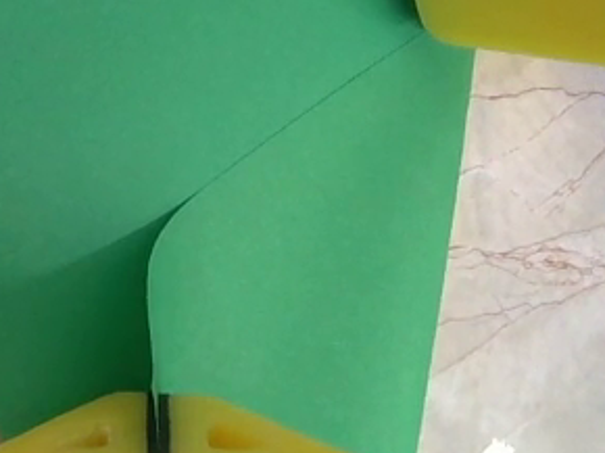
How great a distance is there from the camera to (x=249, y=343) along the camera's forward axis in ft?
0.348

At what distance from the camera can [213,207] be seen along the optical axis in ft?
0.331

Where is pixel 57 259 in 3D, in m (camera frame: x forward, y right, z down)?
(0.088, -0.027, 0.004)

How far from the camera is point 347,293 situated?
0.116 m

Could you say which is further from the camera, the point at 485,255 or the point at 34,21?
the point at 485,255

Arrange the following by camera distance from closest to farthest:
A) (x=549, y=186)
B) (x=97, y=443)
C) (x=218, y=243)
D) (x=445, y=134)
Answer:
(x=97, y=443)
(x=218, y=243)
(x=445, y=134)
(x=549, y=186)

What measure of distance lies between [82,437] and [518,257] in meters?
0.087

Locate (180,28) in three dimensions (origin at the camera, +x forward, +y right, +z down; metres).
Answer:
(0.096, -0.014, -0.024)

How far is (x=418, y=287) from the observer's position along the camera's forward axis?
0.127m

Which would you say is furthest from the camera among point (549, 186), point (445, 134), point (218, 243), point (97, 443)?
point (549, 186)

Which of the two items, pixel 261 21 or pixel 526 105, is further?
pixel 526 105

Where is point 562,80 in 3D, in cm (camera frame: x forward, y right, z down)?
(14.9, 4.4, -2.5)

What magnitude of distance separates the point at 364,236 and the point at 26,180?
0.050 metres

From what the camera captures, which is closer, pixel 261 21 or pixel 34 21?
pixel 34 21

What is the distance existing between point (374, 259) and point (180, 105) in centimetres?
3.8

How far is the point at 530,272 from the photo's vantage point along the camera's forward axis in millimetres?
147

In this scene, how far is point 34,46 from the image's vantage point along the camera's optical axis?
83 millimetres

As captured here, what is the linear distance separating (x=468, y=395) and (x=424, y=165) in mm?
38

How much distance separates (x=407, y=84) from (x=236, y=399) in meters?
0.051

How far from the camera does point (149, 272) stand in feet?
0.314

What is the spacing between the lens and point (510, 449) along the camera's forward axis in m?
0.146

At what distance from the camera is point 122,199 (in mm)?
93

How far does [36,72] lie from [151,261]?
2.6 centimetres
